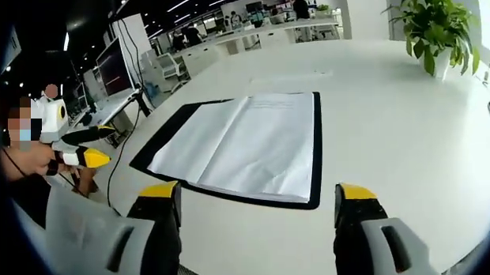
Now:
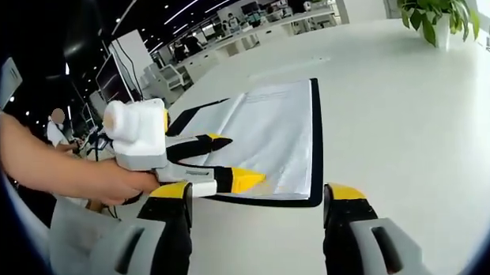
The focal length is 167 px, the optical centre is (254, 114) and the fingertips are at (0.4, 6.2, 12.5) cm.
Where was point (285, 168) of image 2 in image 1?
[287, 173]
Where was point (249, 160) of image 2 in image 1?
[252, 162]
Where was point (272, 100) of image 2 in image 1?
[276, 109]
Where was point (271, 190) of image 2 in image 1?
[273, 191]
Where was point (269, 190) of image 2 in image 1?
[272, 191]
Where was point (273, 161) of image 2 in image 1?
[276, 166]
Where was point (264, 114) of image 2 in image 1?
[268, 121]
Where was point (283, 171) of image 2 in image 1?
[285, 175]
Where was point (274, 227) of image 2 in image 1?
[276, 224]
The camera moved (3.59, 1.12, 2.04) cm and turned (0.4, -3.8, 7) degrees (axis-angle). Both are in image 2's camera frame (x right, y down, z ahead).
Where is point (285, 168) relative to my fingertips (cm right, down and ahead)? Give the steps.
In image 1: (287, 173)
Lens distortion: too large to triangulate
Depth by eye ≈ 20.5 cm
Right of the camera ≈ 4.1 cm
Down from the camera ≈ 7.0 cm
From the fingertips = (right, down, depth) − fingertips = (4.1, 7.0, 20.5) − (0.4, 6.2, 12.5) = (3.7, 0.8, 8.0) cm
Is that point where the fingertips would close? no
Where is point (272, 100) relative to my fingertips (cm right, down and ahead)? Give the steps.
In image 1: (276, 109)
Lens distortion: too large to triangulate
Depth by eye ≈ 37.4 cm
Right of the camera ≈ 4.1 cm
Down from the camera ≈ -3.0 cm
From the fingertips = (right, down, depth) − fingertips = (4.1, -3.0, 37.4) − (0.4, 6.2, 12.5) = (3.7, -9.2, 24.9) cm
Is that point where the fingertips would close? no
